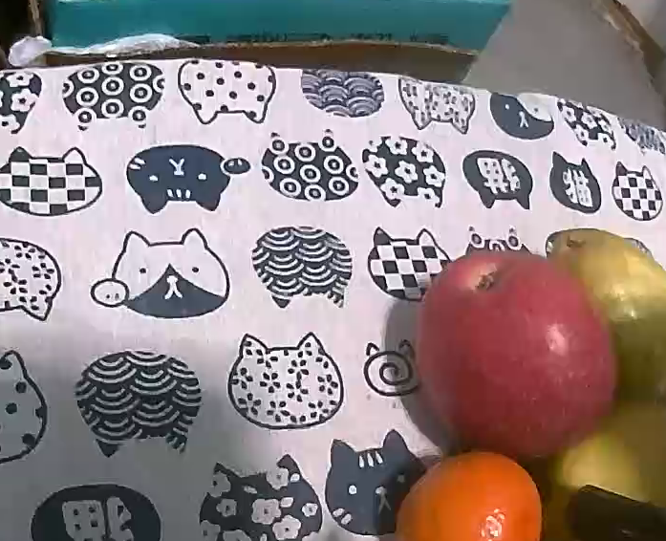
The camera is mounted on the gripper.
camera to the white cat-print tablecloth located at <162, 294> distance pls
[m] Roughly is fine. 0.20 meters.
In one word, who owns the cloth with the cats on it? Unknown
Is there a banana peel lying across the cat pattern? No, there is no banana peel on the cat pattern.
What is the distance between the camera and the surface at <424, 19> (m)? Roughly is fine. 0.43 meters.
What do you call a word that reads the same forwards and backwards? A palindrome
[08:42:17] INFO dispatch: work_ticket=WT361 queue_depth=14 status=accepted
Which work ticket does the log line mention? Work ticket WT361
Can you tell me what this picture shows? A red apple, an orange citrus fruit and some yellow-green fruit sit on a white cloth printed with dark blue cat designs.
